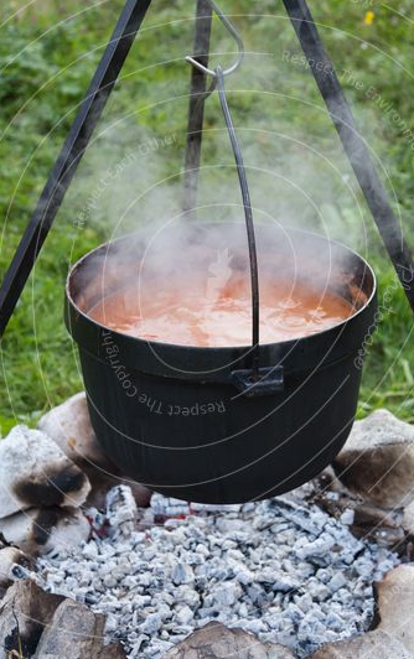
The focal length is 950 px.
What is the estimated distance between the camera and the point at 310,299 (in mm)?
2409

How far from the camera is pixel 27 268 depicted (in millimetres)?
2050

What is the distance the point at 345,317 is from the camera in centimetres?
231

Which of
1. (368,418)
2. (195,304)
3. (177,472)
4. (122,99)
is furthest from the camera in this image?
(122,99)

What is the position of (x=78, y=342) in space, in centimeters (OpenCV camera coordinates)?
(-28, 3, 209)

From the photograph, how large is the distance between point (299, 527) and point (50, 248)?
1928 mm

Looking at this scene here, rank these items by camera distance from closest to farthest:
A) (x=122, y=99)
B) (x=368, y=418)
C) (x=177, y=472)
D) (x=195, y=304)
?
(x=177, y=472) < (x=195, y=304) < (x=368, y=418) < (x=122, y=99)

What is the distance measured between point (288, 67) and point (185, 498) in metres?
3.49

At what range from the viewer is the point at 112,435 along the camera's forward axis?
2172 mm

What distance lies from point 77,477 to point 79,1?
3.82 metres

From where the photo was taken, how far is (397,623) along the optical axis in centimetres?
223

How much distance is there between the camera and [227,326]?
2.25 metres

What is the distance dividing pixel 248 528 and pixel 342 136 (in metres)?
1.13

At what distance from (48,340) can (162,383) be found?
1.77 m

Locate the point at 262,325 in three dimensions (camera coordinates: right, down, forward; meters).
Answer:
(0.13, -0.01, 2.26)

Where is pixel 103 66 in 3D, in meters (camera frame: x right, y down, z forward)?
(-0.22, -0.55, 1.98)

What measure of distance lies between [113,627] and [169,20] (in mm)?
3930

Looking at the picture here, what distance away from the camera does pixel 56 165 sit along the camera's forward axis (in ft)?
6.69

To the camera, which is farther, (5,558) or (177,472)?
(5,558)

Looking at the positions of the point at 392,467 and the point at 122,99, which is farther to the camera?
the point at 122,99

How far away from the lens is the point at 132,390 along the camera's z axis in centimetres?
201

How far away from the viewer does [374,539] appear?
8.59 ft

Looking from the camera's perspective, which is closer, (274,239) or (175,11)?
(274,239)
